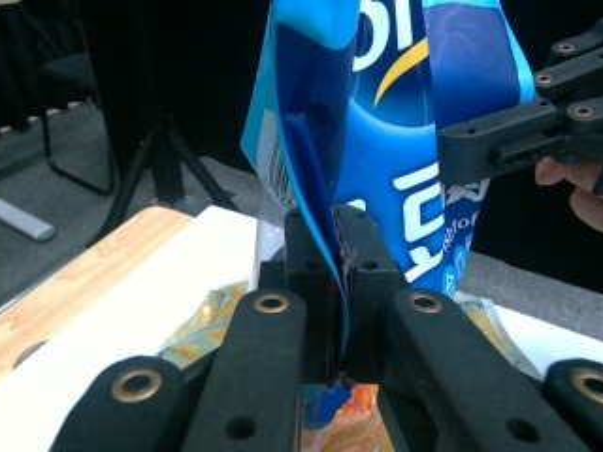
The spot at pixel (112, 211) — depth, in cm?

From the lens, the spot at pixel (112, 211) is about 139.0 centimetres away.

What depth does the camera see the spot at pixel (155, 292) at, in cm?

From the look of it, the spot at pixel (155, 292) is 41.5 centimetres from the camera.

Does the spot at pixel (125, 385) lie farther from the camera than the spot at pixel (179, 95)? Answer yes or no.

no

Estimate depth: the spot at pixel (428, 324). (in cm)

The z-distance from the camera to the spot at pixel (428, 324) is 6.8 centimetres.

Can you tell how far the spot at pixel (453, 89) is from the camera, in cm?

The spot at pixel (453, 89) appears at a camera distance of 14.9 centimetres.

Can you tell how far the spot at pixel (98, 257) is from the camera, in cm?

Seen from the camera, the spot at pixel (98, 257) lies at a depth of 47.5 centimetres.

Estimate how far the spot at pixel (155, 292) lies from the spot at pixel (98, 257) in the physical scene. (in cm)

The distance from the spot at pixel (98, 257) to the spot at pixel (155, 292) is 11.3 centimetres.

Checking: how far is the spot at pixel (179, 95) from the spot at pixel (112, 211), in cm?

Going straight from the spot at pixel (179, 95) to the spot at pixel (112, 211) covers 50.1 centimetres.

